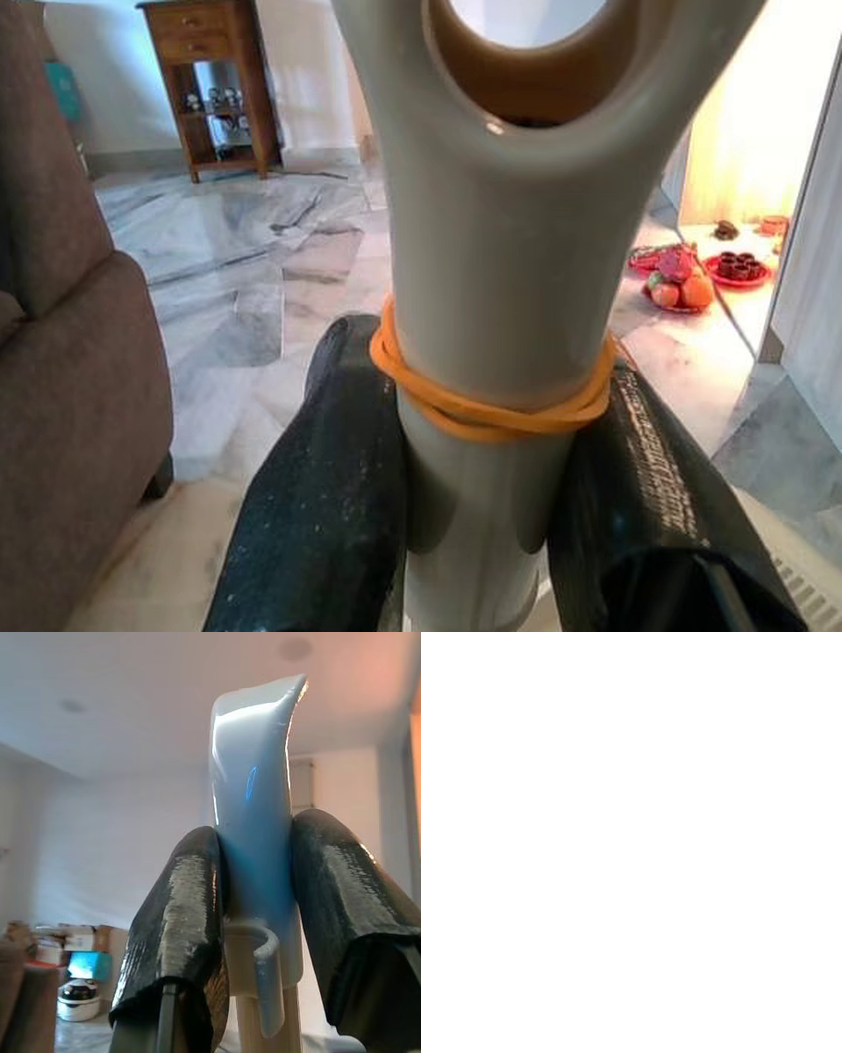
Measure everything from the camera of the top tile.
Prompt: checking depth order, the surface at (x=755, y=440) or the surface at (x=446, y=595) nearer the camera? Reply in plain English.
Response: The surface at (x=446, y=595) is nearer the lens.

Prompt: Distance from the surface at (x=135, y=558) to the surface at (x=676, y=323) (cm)? Reply in plain English.
Response: Roughly 118.2 cm in a straight line.

Prompt: Is the surface at (x=283, y=341) more in the foreground than the surface at (x=438, y=495)? Answer yes or no.
Response: No

Prompt: Is the surface at (x=135, y=558) less than 200 cm away from where the picture was taken? Answer yes or no.
Response: Yes

Prompt: Nearer to camera: the surface at (x=676, y=323), or the surface at (x=159, y=491)? Reply in plain English.
Response: The surface at (x=159, y=491), by the look of it.

Prompt: What distance is there between the surface at (x=159, y=491) and the surface at (x=283, y=341) (cm)? Reply in plain English.
Response: Close to 49.3 cm.

Prompt: Estimate, in the real 3D scene, the distance from the surface at (x=446, y=595) to the surface at (x=438, y=495). Use cm. Reply in plain English.
Response: The distance is about 2.5 cm.

